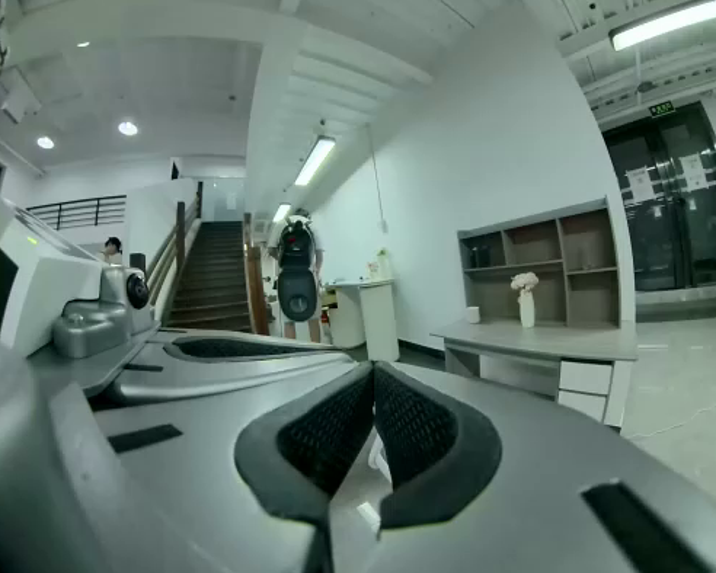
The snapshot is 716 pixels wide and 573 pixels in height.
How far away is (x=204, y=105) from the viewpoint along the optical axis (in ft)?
9.870

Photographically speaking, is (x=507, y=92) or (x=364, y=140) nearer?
(x=507, y=92)

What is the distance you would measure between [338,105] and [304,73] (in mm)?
531

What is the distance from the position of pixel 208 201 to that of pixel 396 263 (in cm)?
521.5

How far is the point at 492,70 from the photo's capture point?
2.770ft

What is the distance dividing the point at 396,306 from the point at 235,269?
332.1 centimetres

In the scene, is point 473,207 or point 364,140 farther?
point 364,140

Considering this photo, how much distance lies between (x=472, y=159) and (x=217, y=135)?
219.07 inches

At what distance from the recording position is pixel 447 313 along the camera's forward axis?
163.7 centimetres

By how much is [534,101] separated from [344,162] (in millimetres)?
2396

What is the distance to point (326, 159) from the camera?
285.5 centimetres

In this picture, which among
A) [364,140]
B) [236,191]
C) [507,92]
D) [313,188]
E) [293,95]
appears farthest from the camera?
[236,191]

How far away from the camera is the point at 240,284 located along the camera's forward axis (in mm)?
3855

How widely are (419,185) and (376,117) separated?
1107 mm

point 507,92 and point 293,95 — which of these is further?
point 293,95

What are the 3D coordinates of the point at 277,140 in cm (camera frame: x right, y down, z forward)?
(-103.0, -175.5, 227.2)

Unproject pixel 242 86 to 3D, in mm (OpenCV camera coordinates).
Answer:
(-2214, -3517, 2794)

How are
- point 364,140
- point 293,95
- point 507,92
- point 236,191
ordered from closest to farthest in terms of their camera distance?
point 507,92 < point 293,95 < point 364,140 < point 236,191

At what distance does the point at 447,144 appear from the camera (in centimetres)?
131.9

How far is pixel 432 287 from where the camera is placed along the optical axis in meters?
1.724

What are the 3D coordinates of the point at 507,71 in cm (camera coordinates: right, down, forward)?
(89.6, -129.2, 77.6)

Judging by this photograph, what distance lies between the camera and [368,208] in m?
2.343

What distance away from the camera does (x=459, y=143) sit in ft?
4.046
